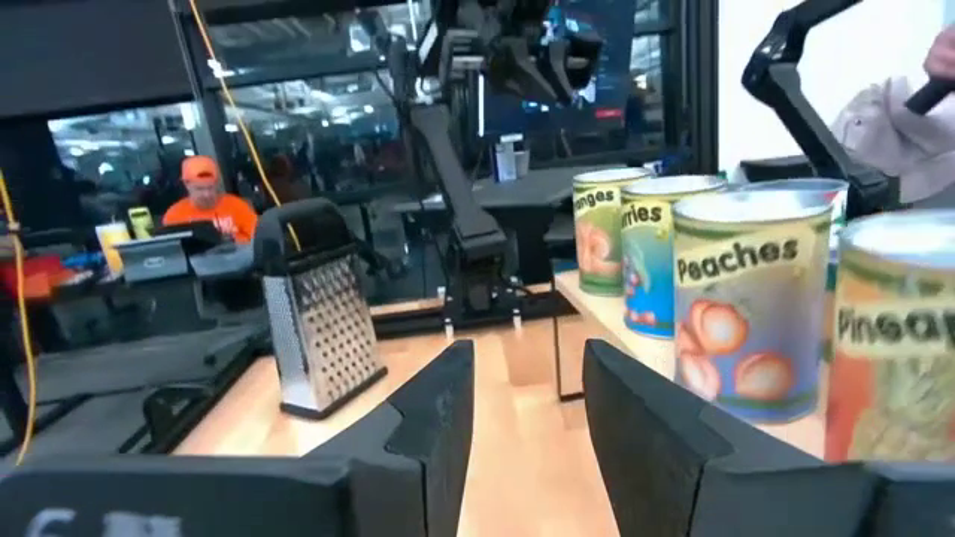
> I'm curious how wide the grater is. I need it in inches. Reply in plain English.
Approximately 4.5 inches.
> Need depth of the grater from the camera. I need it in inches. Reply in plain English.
Looks like 22.2 inches.
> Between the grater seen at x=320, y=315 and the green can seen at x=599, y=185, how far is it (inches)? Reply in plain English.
~13.9 inches
